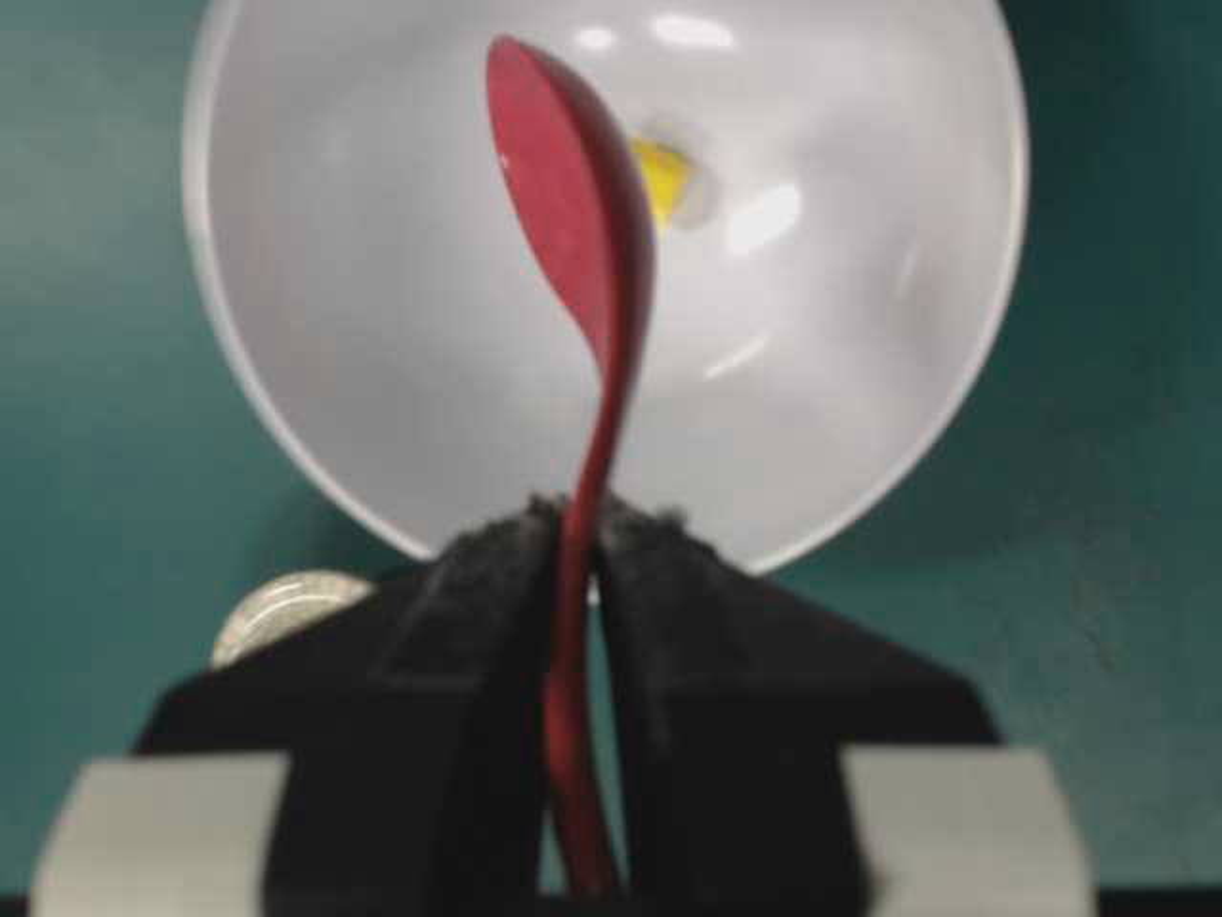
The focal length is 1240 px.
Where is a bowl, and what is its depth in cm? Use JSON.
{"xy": [308, 287], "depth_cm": 26.0}
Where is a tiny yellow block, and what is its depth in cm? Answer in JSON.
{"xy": [663, 176], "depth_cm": 26.9}
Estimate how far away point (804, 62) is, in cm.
25.8
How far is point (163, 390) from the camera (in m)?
0.324
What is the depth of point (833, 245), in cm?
26.2
